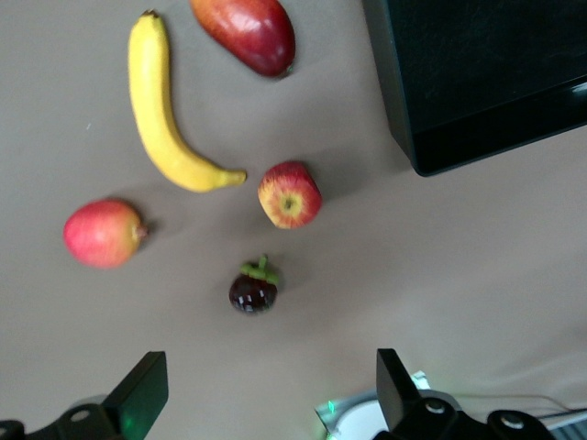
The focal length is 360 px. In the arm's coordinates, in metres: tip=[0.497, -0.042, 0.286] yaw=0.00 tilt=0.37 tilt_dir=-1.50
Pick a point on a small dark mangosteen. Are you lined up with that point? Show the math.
Small dark mangosteen: at (253, 291)
Spot straight below the gripper: (278, 186)
Gap right in the picture ≈ -0.038 m
Gap up in the picture ≈ -0.142 m
Picture right, in the arm's axes = (cos(yaw), sin(yaw)) = (cos(0.00), sin(0.00)) = (1.000, 0.000)
Picture up, in the arm's axes = (-sin(yaw), cos(yaw)) = (0.000, 1.000)
Move = gap right × picture right + gap up × picture up = -0.038 × (1.000, 0.000) + (-0.142) × (0.000, 1.000) = (-0.038, -0.142) m
Goal = tip + move = (0.497, -0.042) + (-0.038, -0.142) = (0.459, -0.184) m
Length of the move = √((-0.038)² + (-0.142)²) = 0.147 m
Lined up (within 0.02 m)? 0.147 ≥ 0.02, so no
